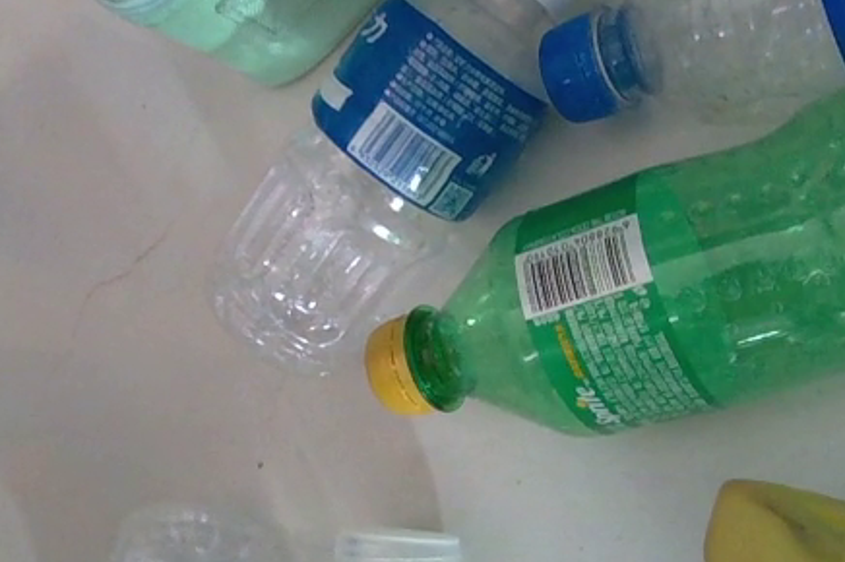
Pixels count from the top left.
With a gradient filter shading the lower part of the frame, which of the blue-labelled bottle at column 413, row 119 or the yellow cap at column 394, row 365 receives heavier shading? the yellow cap
If y counts upward from the bottom of the image, does min(y of the blue-labelled bottle at column 413, row 119, y of the yellow cap at column 394, row 365) equal the y of the blue-labelled bottle at column 413, row 119? no
